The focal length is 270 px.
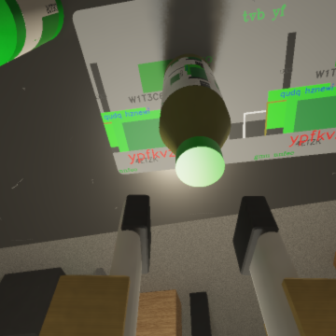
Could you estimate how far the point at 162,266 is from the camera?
6.674 ft

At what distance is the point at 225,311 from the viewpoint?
238.2 cm

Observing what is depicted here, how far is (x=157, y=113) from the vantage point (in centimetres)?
33.7

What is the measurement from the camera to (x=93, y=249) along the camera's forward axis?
1939 millimetres

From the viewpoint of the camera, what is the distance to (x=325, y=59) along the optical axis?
29.8 centimetres

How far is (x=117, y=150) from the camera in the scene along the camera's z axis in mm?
369

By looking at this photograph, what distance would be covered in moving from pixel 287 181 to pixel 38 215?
394mm

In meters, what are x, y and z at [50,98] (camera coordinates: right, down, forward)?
(-0.143, -0.085, 0.329)

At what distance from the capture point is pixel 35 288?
1949 millimetres

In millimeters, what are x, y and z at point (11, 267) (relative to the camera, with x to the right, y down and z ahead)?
(-1214, 772, 2084)

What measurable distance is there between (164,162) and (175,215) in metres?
0.10

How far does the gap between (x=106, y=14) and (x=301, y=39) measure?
20.3 cm

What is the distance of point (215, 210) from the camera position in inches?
16.96
